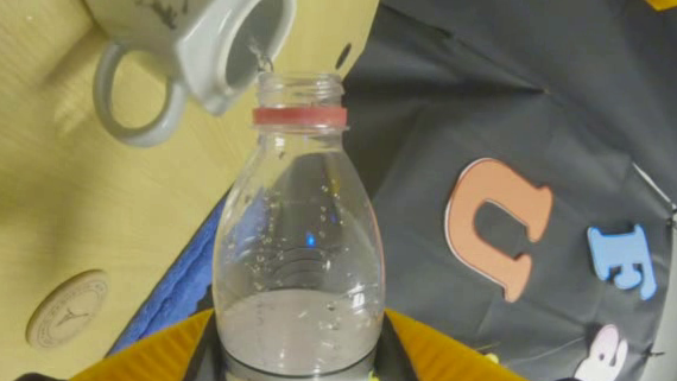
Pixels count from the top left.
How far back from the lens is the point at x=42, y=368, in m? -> ~0.283 meters.
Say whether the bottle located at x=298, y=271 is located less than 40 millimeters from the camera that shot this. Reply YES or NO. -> NO.
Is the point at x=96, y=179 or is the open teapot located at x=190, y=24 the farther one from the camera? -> The point at x=96, y=179.
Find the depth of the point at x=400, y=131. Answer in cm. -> ~85.3 centimeters.
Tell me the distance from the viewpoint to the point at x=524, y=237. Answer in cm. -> ~86.1 centimeters.
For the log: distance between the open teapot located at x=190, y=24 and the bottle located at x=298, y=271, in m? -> ~0.096 meters.
